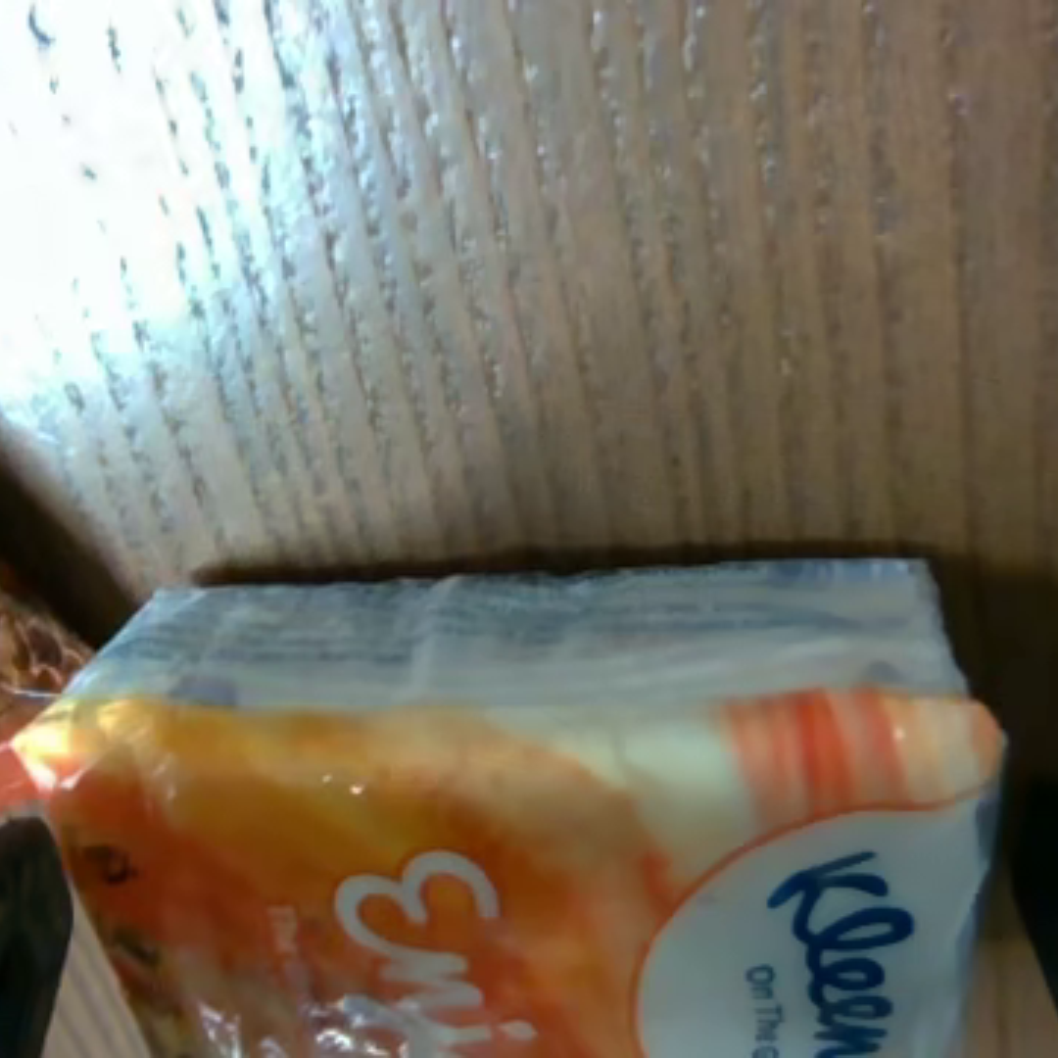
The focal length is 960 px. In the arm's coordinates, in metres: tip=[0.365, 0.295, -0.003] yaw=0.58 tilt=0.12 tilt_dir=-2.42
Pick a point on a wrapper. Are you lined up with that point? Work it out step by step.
Wrapper: at (477, 818)
Spot straight below the gripper: (521, 875)
Offset right in the picture ≈ 0.000 m
Offset up in the picture ≈ 0.023 m
Picture right, in the arm's axes = (cos(yaw), sin(yaw)) = (cos(0.58), sin(0.58)) = (0.836, 0.548)
Picture up, in the arm's axes = (-sin(yaw), cos(yaw)) = (-0.548, 0.836)
Move = offset right * picture right + offset up * picture up = 0.000 * (0.836, 0.548) + 0.023 * (-0.548, 0.836) = (-0.013, 0.019) m
Target = tip + move = (0.365, 0.295) + (-0.013, 0.019) = (0.352, 0.314) m
Length of the move = sqrt((-0.013)^2 + 0.019^2) = 0.023 m
Lined up (within 0.02 m)? 0.023 >= 0.02, so no
